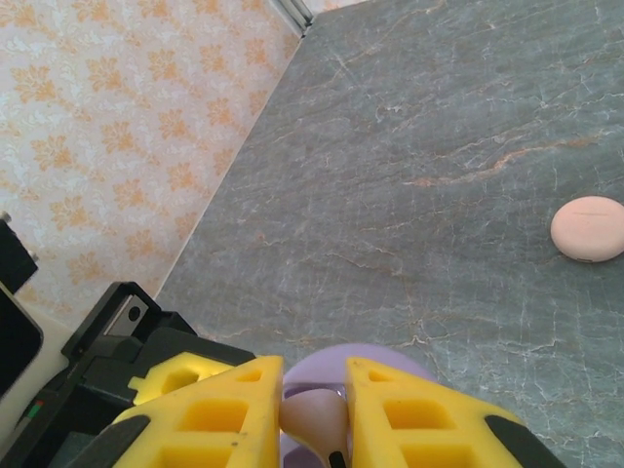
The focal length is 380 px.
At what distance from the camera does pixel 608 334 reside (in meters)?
0.253

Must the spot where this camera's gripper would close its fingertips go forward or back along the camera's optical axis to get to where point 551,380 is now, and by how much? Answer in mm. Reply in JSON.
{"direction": "forward", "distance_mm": 168}

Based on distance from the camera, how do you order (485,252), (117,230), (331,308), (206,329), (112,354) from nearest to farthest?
(112,354)
(485,252)
(331,308)
(206,329)
(117,230)

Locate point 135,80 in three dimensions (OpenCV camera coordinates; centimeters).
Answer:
(-29.6, -24.6, 61.8)

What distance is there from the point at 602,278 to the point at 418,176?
191 millimetres

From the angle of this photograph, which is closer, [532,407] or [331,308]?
[532,407]

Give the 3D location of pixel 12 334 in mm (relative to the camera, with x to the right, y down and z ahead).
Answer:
(-77, 26, 95)

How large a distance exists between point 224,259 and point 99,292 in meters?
0.265

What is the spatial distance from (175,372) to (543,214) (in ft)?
1.008

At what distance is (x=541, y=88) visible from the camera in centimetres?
36.3

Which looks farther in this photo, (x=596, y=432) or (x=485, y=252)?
(x=485, y=252)

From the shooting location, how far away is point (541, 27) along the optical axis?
0.393 meters

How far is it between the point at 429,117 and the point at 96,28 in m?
0.510

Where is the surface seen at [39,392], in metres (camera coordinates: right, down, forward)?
(-0.091, 0.053, 0.124)

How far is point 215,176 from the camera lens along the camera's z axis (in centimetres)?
75.1

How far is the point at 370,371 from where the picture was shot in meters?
0.081

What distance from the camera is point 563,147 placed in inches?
12.82

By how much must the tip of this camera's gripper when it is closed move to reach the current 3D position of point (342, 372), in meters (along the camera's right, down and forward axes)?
(0.006, 0.000, 0.002)

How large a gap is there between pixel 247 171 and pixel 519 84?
1.337 ft

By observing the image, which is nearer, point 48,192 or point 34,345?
point 34,345

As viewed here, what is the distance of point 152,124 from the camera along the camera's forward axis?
65.1 centimetres

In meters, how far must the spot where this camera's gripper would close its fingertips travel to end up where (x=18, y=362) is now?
0.078

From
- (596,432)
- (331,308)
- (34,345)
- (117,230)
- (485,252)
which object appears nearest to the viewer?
(34,345)

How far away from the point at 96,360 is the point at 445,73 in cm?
45.6

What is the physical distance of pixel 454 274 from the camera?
0.337 m

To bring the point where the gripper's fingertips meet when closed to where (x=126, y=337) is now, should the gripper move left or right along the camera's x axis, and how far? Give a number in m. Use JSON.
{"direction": "left", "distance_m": 0.065}

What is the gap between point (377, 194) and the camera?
1.416 ft
